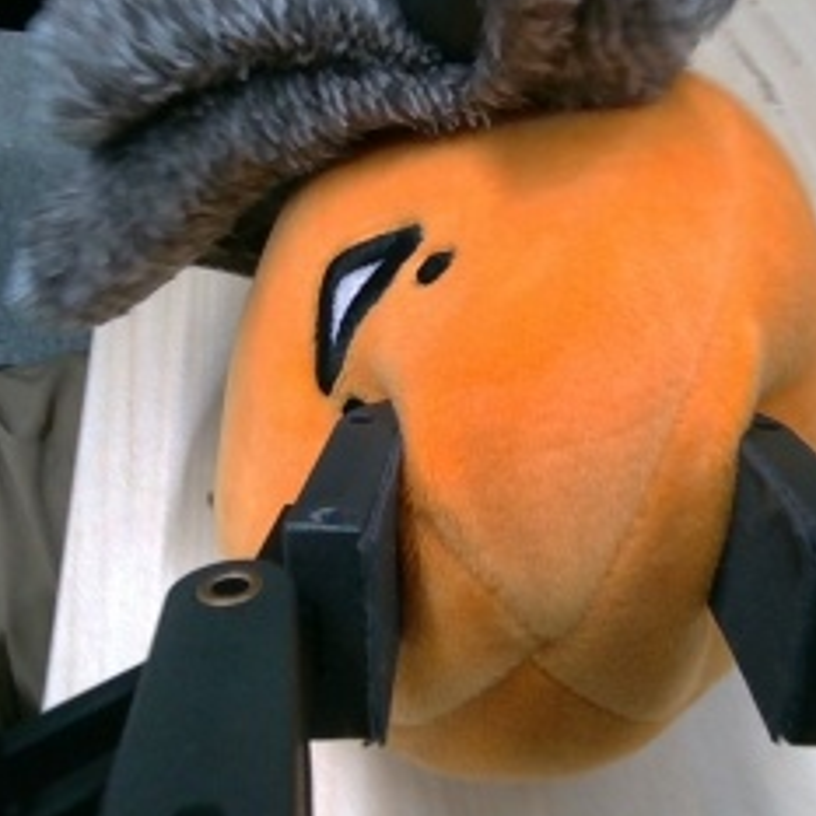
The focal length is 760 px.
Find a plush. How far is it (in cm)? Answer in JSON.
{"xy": [520, 229], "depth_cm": 10.1}
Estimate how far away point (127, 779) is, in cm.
4.7
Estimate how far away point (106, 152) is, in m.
0.129
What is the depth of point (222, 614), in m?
0.063
